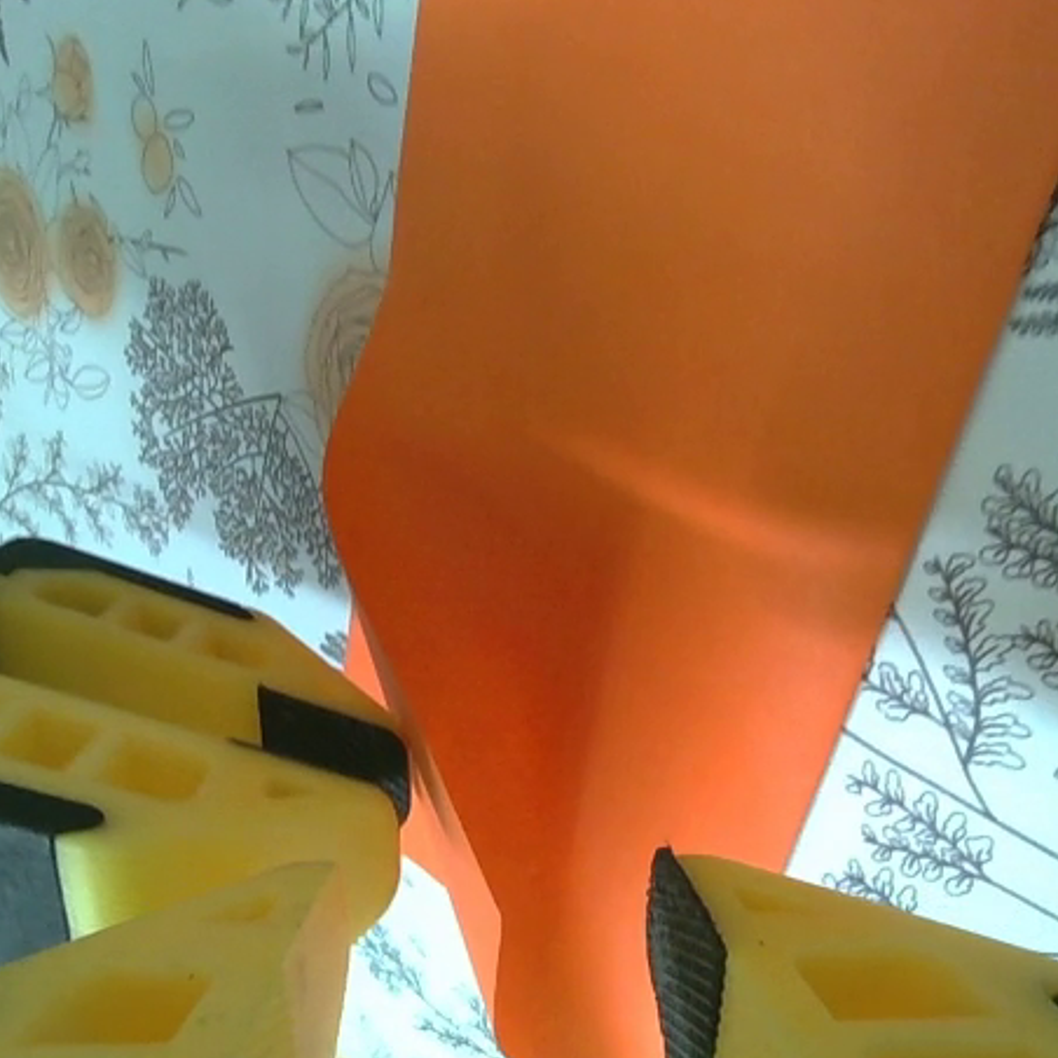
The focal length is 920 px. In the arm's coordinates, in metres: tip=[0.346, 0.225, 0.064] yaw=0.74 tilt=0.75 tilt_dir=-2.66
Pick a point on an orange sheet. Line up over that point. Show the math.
Orange sheet: at (712, 235)
Where the gripper would land: (738, 727)
Offset right in the image ≈ -0.007 m
Offset up in the image ≈ 0.067 m
Image right, in the arm's axes = (cos(yaw), sin(yaw)) = (cos(0.74), sin(0.74)) = (0.738, 0.674)
Image up, in the arm's axes = (-sin(yaw), cos(yaw)) = (-0.674, 0.738)
Move = offset right × image right + offset up × image up = -0.007 × (0.738, 0.674) + 0.067 × (-0.674, 0.738) = (-0.050, 0.045) m
Goal = tip + move = (0.346, 0.225) + (-0.050, 0.045) = (0.296, 0.270) m
Distance to move = √((-0.050)² + 0.045²) = 0.067 m
Lined up before moving (within 0.02 m)? 0.067 ≥ 0.02, so no
